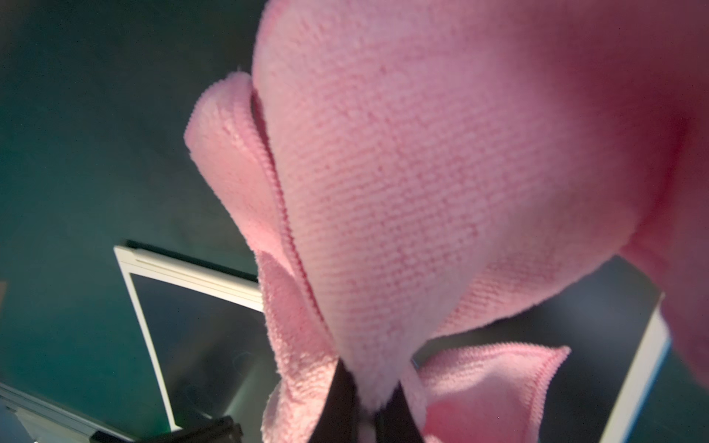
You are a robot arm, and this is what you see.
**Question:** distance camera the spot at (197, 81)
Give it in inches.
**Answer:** Estimated at 5.4 inches.

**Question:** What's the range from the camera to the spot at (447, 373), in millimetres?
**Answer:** 121 millimetres from the camera.

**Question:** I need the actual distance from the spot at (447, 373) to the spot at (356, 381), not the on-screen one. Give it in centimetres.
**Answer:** They're about 7.4 centimetres apart.

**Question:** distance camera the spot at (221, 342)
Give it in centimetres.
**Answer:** Around 21.4 centimetres.

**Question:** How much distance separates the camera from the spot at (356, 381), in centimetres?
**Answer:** Around 6.9 centimetres.

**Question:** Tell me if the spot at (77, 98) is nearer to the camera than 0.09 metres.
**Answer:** No

